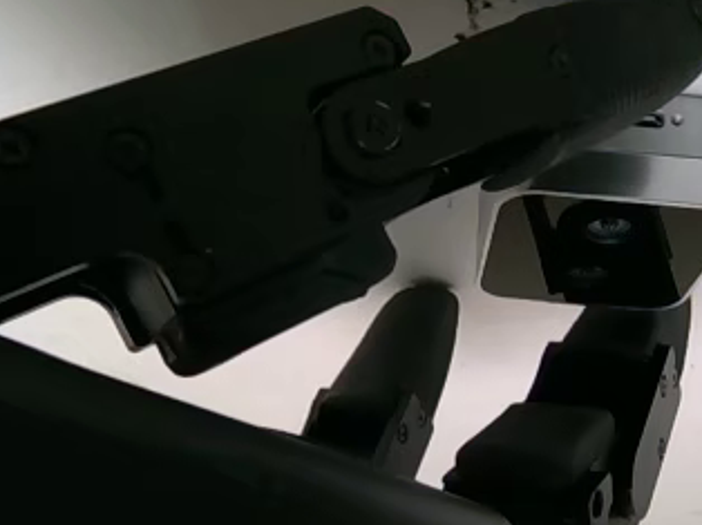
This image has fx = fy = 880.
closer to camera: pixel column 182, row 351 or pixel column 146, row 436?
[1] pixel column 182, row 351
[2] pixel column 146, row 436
2
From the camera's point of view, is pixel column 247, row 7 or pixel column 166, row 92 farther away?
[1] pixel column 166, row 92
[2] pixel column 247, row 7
2
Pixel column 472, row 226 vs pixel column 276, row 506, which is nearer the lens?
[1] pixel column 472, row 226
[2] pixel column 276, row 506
2
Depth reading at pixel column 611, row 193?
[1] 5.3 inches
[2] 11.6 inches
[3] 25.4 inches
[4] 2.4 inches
1
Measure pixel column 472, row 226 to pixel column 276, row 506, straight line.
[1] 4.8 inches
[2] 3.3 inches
1
